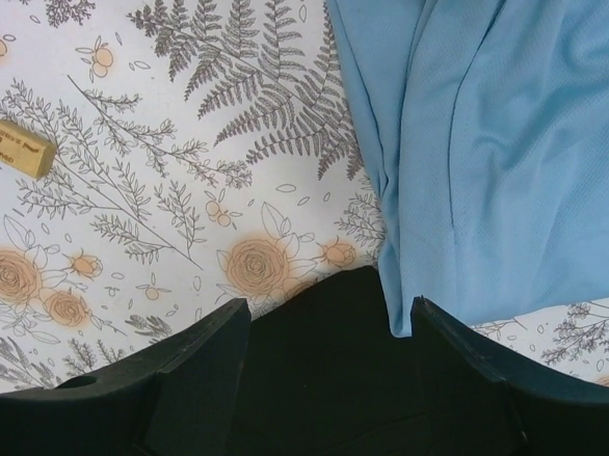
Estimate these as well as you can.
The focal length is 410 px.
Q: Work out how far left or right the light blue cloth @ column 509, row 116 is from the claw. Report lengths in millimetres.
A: Around 96 mm right.
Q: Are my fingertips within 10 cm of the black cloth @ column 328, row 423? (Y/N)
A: N
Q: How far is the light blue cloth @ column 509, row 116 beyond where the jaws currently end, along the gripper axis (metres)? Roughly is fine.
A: The light blue cloth @ column 509, row 116: 0.12 m.
